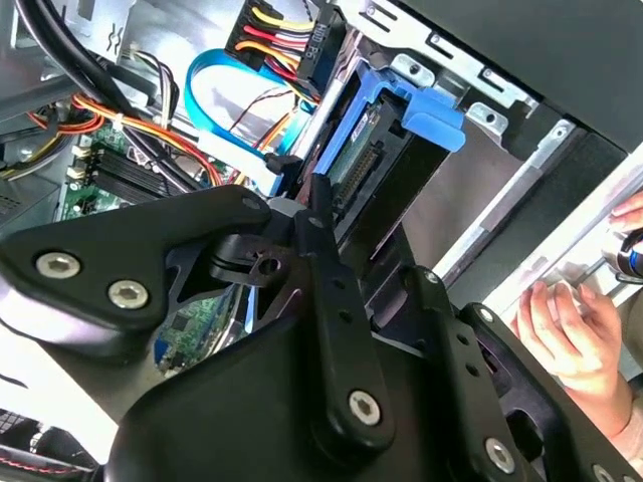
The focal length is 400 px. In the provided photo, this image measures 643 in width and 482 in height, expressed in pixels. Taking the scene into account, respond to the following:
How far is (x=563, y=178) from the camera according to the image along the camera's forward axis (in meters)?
0.148

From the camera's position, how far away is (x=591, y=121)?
13.7 cm

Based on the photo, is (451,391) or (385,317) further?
(385,317)

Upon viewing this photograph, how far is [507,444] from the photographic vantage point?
71 mm

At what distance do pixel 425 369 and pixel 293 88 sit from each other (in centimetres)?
15.0

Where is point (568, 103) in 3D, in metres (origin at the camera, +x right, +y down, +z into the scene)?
(0.085, -0.046, 0.135)

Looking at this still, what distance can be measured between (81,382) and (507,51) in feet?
0.474

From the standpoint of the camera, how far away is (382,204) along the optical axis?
135mm

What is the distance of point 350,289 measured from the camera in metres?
0.092

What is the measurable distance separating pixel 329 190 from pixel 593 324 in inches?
13.70

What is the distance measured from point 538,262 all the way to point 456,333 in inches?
13.06

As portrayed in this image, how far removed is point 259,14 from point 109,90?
0.378ft

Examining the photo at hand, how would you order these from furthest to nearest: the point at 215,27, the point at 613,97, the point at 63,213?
the point at 63,213 > the point at 215,27 > the point at 613,97

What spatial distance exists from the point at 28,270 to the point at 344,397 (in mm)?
54

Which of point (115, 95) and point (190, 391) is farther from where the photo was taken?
point (115, 95)

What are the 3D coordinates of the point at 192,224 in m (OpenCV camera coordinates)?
(-0.030, -0.003, 0.091)

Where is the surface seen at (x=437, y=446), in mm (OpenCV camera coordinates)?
(21, 38, 72)

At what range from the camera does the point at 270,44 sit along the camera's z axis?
144 mm

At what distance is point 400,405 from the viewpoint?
77 mm

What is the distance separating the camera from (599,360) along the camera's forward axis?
1.169 ft

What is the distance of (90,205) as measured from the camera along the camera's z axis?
13.18 inches

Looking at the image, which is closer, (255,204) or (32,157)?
(255,204)

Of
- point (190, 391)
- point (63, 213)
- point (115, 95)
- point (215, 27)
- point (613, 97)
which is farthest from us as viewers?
point (63, 213)
